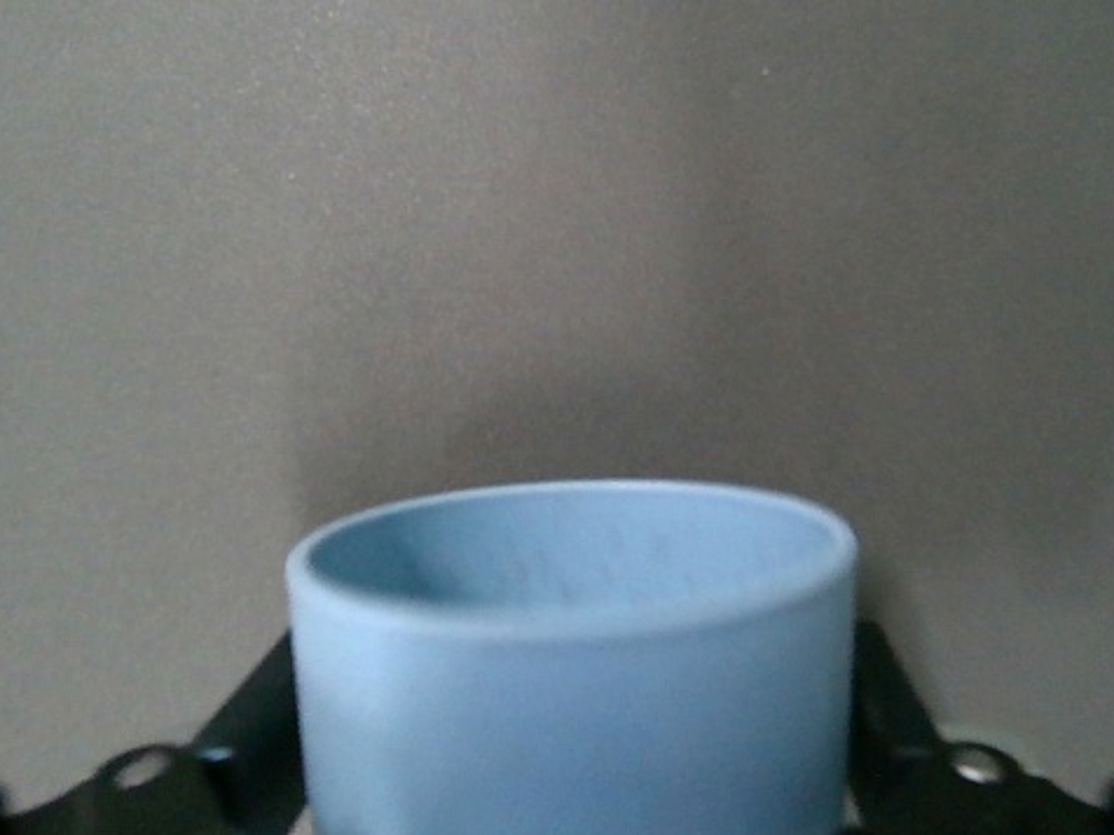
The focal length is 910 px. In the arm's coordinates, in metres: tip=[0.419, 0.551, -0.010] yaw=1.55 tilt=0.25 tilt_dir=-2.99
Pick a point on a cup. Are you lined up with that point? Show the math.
Cup: at (576, 714)
Going straight down, the gripper lands at: (569, 669)
Error right in the picture ≈ 0.008 m
Error up in the picture ≈ 0.008 m, ignoring height (the point only appears below the landing spot because of the viewpoint)
Picture right, in the arm's axes = (cos(yaw), sin(yaw)) = (cos(1.55), sin(1.55)) = (0.021, 1.000)
Picture up, in the arm's axes = (-sin(yaw), cos(yaw)) = (-1.000, 0.021)
Move = error right × picture right + error up × picture up = 0.008 × (0.021, 1.000) + 0.008 × (-1.000, 0.021) = (-0.008, 0.008) m
New position = tip + move = (0.419, 0.551) + (-0.008, 0.008) = (0.411, 0.559) m
Distance to move = √((-0.008)² + 0.008²) = 0.011 m
Lined up (within 0.02 m)? 0.011 < 0.02, so yes
